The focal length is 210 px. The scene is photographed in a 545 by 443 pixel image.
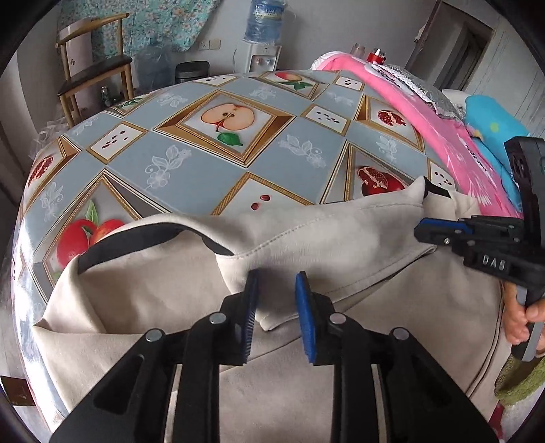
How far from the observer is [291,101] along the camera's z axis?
0.285 m

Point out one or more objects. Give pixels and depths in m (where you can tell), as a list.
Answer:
- bin (192, 71): 0.988 m
- water dispenser (264, 34)
- wooden chair (91, 68)
- blue cloth (493, 133)
- fruit-patterned oilcloth (204, 159): 0.188 m
- pink cloth (442, 136)

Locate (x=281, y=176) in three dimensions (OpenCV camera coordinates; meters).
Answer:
(0.008, -0.051, 0.195)

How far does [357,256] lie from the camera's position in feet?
0.427

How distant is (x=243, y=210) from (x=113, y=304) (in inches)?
4.82

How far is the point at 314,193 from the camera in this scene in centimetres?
19.1

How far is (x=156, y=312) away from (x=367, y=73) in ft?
2.203

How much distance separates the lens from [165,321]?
0.347 feet

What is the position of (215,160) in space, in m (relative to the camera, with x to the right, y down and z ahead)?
(-0.055, -0.066, 0.190)

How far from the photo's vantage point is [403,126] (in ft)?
0.985

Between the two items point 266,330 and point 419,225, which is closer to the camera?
point 266,330

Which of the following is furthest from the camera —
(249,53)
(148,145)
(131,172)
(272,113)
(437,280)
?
(249,53)

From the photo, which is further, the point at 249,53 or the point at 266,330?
the point at 249,53

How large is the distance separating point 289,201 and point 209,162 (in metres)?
0.085

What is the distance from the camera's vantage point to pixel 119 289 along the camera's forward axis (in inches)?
4.21

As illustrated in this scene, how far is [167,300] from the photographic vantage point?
0.113m

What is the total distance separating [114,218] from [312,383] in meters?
0.190

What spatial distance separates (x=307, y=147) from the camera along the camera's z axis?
226mm
